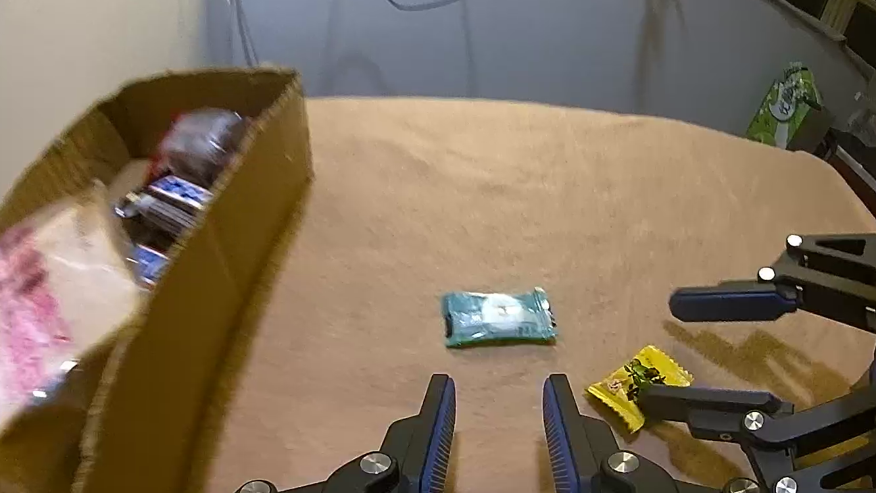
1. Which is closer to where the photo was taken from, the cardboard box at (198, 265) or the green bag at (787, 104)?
The cardboard box
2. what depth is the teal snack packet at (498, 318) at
16 centimeters
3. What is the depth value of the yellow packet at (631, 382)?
15 centimeters
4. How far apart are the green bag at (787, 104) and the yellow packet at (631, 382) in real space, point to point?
83 centimeters
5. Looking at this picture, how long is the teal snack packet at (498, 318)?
4 centimeters
